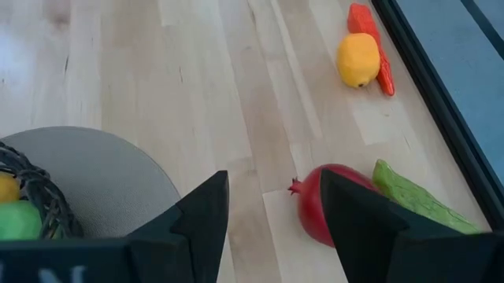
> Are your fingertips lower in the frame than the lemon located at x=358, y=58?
Yes
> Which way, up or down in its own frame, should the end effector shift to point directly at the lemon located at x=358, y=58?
Up
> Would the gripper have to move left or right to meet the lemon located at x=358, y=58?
Right
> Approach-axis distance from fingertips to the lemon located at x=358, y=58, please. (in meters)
About 0.24 meters
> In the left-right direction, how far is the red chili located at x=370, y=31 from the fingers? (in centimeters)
Right: 15 centimeters
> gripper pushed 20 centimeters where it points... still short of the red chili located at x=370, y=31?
Yes
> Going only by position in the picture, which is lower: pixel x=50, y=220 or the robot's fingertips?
Pixel x=50, y=220
